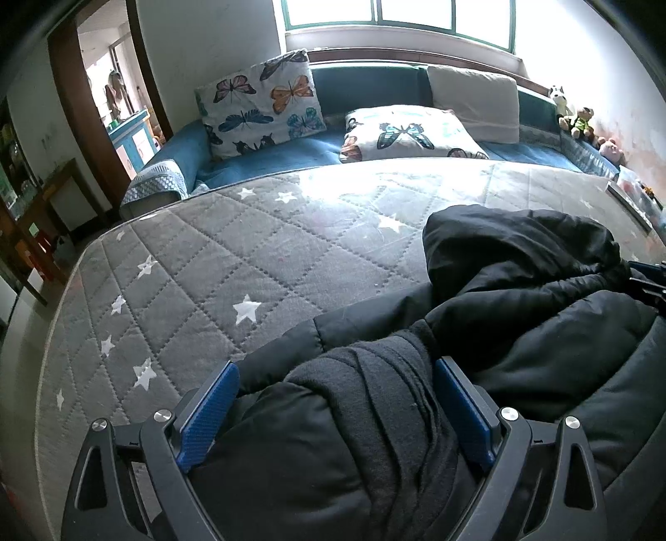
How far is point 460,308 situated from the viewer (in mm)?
111

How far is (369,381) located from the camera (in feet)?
0.30

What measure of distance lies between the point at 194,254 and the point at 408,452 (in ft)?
0.72

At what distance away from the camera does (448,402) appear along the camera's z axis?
0.286 feet

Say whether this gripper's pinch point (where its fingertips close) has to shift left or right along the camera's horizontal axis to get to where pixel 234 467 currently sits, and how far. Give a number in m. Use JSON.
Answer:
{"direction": "left", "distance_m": 0.035}

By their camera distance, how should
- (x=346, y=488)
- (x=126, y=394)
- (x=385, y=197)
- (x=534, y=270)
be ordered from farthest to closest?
(x=385, y=197)
(x=126, y=394)
(x=534, y=270)
(x=346, y=488)

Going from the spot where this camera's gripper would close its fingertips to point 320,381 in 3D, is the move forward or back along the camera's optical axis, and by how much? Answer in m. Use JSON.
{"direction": "back", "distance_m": 0.038}

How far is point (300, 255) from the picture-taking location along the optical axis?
0.646ft

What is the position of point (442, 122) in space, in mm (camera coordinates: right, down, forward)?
(482, -729, 880)

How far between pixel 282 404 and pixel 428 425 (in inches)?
2.24

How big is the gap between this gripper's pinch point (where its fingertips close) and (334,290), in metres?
0.06

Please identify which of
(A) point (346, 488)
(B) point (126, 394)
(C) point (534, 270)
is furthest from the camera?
(B) point (126, 394)

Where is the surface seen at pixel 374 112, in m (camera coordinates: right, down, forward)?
(0.189, -0.799, 0.964)

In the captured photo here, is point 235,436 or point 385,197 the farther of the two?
point 385,197

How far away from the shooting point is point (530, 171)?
0.28 metres

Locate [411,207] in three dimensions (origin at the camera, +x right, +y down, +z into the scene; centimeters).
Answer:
(7.4, -7.6, 22.7)

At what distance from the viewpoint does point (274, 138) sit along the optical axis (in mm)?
1061

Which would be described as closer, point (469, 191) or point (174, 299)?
point (174, 299)

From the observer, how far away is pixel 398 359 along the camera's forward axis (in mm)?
98

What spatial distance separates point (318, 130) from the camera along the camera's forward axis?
1.10 metres

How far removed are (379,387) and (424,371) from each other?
2.2 centimetres

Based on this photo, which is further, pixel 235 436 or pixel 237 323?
pixel 237 323

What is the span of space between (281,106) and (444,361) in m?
1.29

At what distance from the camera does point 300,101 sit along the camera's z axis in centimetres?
98.1

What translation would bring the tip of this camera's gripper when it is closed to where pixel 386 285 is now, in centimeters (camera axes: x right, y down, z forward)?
(3.8, -3.6, 4.7)

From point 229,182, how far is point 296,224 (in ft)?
2.67

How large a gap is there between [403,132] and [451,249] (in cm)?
93.0
